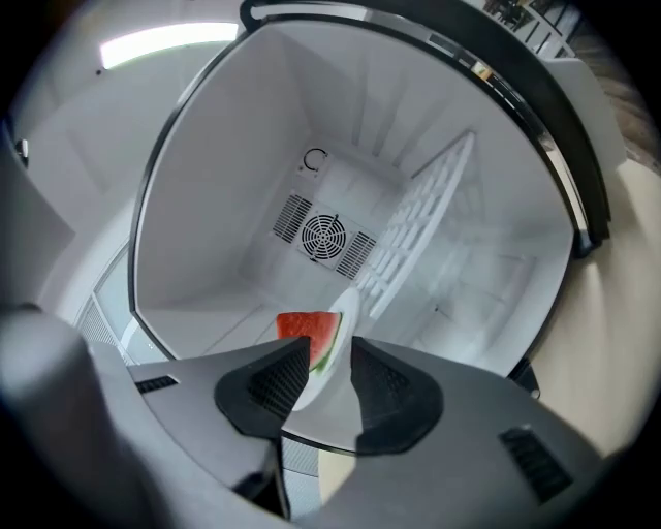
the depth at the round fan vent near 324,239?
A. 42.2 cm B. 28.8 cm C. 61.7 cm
B.
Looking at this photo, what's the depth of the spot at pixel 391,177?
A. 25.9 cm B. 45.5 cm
A.
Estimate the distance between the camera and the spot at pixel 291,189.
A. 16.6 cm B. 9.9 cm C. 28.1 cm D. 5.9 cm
C.
